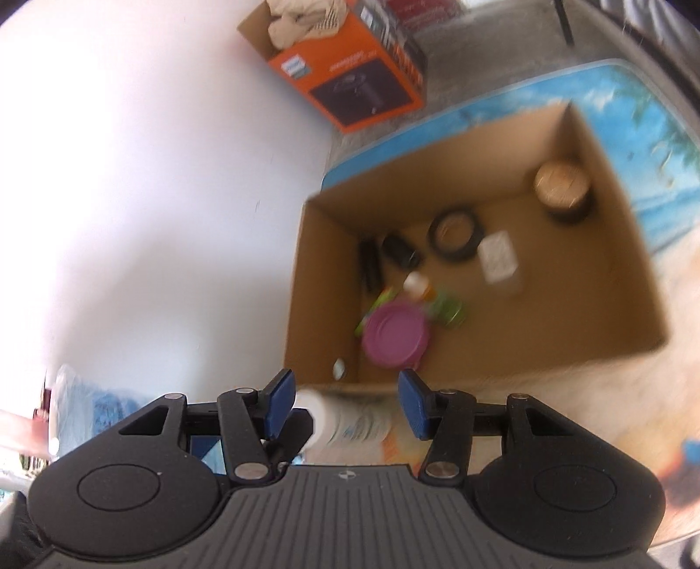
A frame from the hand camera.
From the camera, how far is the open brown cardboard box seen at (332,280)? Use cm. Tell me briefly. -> 36.3 cm from the camera.
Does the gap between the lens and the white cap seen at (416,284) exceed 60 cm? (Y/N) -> N
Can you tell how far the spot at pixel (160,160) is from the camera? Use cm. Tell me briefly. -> Around 74.8 cm.
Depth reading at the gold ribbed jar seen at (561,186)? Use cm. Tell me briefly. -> 24.2 cm, roughly.
